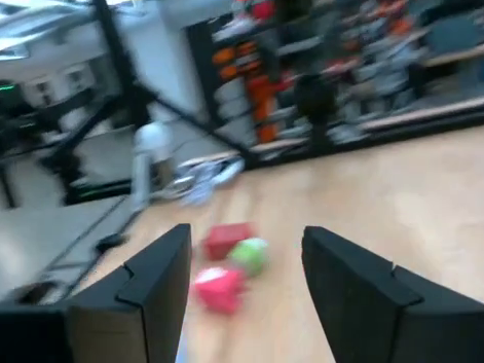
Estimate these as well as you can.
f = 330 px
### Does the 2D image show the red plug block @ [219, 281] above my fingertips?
no

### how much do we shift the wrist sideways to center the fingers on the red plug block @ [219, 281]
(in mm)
left 5mm

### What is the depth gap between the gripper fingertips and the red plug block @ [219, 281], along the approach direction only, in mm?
about 176mm

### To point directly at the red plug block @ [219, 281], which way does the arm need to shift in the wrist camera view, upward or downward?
down

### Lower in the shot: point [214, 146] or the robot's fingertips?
the robot's fingertips

